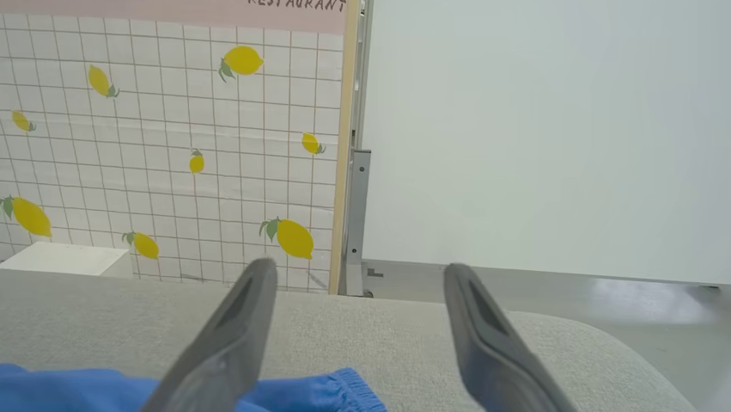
Q1. I need the actual distance from point (544, 166) to point (18, 19), not the on-screen one.
A1. about 1115 millimeters

Q2. I need the actual distance from point (715, 390) to point (345, 94), not the on-screen one.
A2. about 924 millimeters

Q3. I need the actual distance from point (428, 142) to point (574, 233), not the on-screen one.
A3. about 438 millimeters

